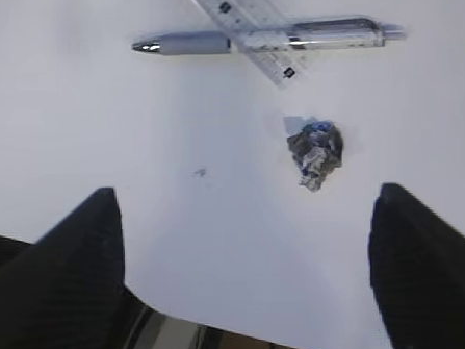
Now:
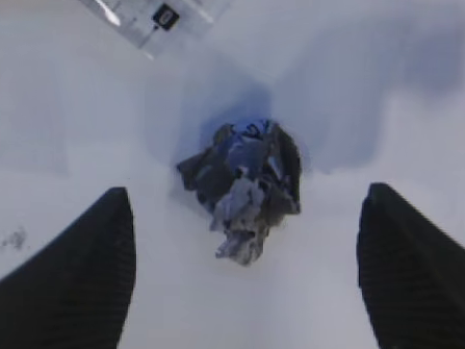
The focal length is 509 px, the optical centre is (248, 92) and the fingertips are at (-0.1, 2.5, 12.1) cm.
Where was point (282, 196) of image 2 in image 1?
[333, 159]
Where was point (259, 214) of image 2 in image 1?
[322, 162]
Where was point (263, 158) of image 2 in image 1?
[326, 140]
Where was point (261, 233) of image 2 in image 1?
[322, 176]
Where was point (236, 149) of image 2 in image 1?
[314, 135]
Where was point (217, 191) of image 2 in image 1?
[303, 152]
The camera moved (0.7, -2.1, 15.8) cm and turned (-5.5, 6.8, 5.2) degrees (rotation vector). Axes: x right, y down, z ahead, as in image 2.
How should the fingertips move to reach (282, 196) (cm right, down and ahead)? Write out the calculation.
In image 1: (333, 159)
Lens distortion: small
With the camera's turn undone = (333, 159) rotated by (5.5, -6.8, -5.2) degrees = (275, 104)
Parallax in y = 104 - 196 = -92 px
Pixels from centre = 104 - 92 = 12 px
Depth = (focal length * move down - pixels from centre * move ahead) / parallax = (509 * (-2.1) - 12 * 15.8) / (-92) = (-1068.9 - 189.6) / (-92) = -1258.5 / (-92) = 13.7 cm
Right of the camera = (x - centre x) * depth / focal length = (282 - 248) * 13.7 / 509 = 0.9 cm
Down from the camera = (y - centre y) * depth / focal length = (196 - 92) * 13.7 / 509 = 2.8 cm
Offset = (right, down, depth) - fingertips = (0.9, 2.8, 13.7) - (-0.1, 2.5, 12.1) = (1.0, 0.3, 1.6) cm
Would closing now pinch that exact spot? maybe
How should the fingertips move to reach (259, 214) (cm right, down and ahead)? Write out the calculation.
In image 1: (322, 162)
Lens distortion: small
With the camera's turn undone = (322, 162) rotated by (5.5, -6.8, -5.2) degrees = (264, 108)
Parallax in y = 108 - 214 = -106 px
Pixels from centre = 108 - 92 = 16 px
Depth = (focal length * move down - pixels from centre * move ahead) / parallax = (509 * (-2.1) - 16 * 15.8) / (-106) = (-1068.9 - 252.8) / (-106) = -1321.7 / (-106) = 12.5 cm
Right of the camera = (x - centre x) * depth / focal length = (259 - 248) * 12.5 / 509 = 0.3 cm
Down from the camera = (y - centre y) * depth / focal length = (214 - 92) * 12.5 / 509 = 3.0 cm
Offset = (right, down, depth) - fingertips = (0.3, 3.0, 12.5) - (-0.1, 2.5, 12.1) = (0.4, 0.5, 0.4) cm
Would closing now pinch that exact spot? yes
